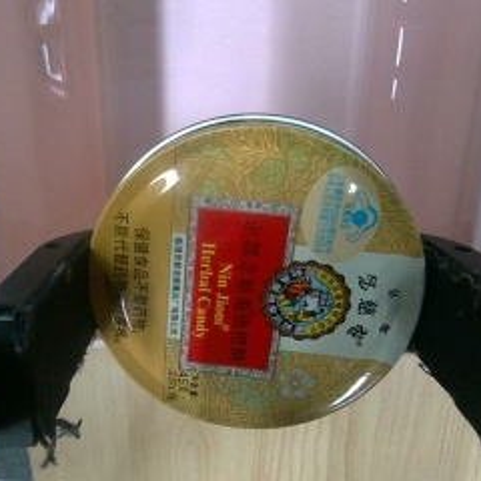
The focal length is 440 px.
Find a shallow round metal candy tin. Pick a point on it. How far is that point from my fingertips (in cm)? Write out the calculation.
Where the fingertips would meet: pixel (240, 265), depth ~ 11.2 cm
Shallow round metal candy tin: pixel (259, 271), depth ~ 8.5 cm
Forward = object depth - fingertip depth = 8.5 - 11.2 = -2.7 cm
Right of the fingertips ~ 0.2 cm
Down from the fingertips ~ 0.0 cm
Straight-line distance = sqrt(forward**2 + right**2 + down**2) = sqrt((-2.7)**2 + 0.2**2 + 0.0**2) = 2.7 cm
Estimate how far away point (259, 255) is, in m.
0.084
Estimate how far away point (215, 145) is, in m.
0.080
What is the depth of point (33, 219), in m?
0.270
